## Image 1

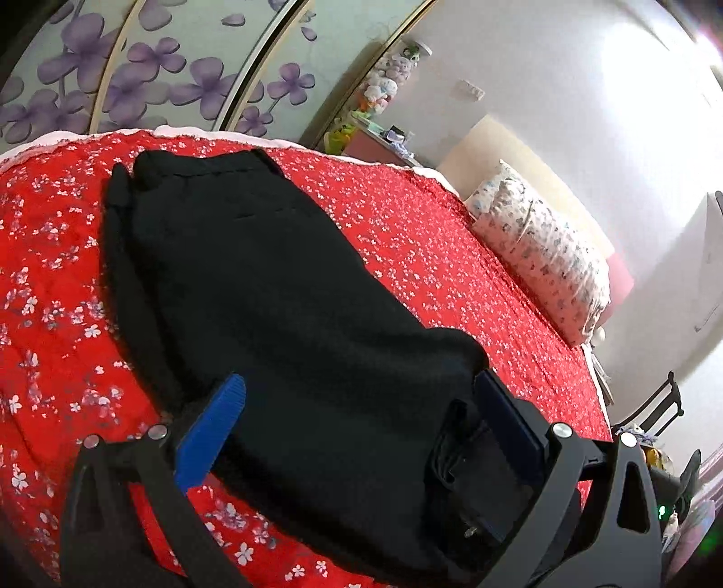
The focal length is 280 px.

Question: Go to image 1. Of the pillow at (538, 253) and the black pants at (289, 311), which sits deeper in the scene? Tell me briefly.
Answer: It would be the pillow.

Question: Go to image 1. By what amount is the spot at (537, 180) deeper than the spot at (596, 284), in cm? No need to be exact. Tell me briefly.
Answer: I'd say 49 centimetres.

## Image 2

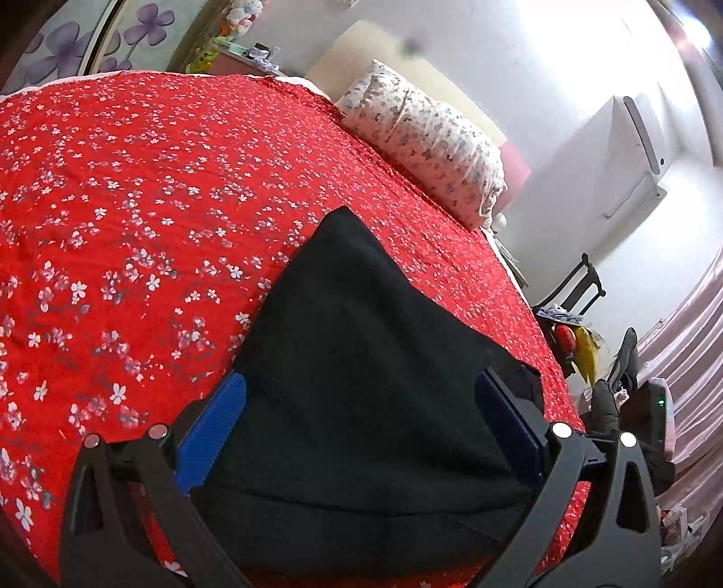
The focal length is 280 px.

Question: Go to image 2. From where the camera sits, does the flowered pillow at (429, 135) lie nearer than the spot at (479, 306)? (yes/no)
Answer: no

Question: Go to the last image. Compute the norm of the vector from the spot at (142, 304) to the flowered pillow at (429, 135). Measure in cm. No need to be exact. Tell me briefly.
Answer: Approximately 102 centimetres.

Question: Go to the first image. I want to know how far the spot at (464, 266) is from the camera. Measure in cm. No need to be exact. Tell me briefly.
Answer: 64 centimetres or so.

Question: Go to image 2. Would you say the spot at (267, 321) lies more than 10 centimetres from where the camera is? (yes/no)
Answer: yes

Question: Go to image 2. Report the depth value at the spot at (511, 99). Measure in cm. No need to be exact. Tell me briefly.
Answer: Estimated at 127 centimetres.

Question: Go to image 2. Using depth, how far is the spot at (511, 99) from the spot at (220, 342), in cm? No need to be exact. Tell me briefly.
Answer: I get 203 centimetres.

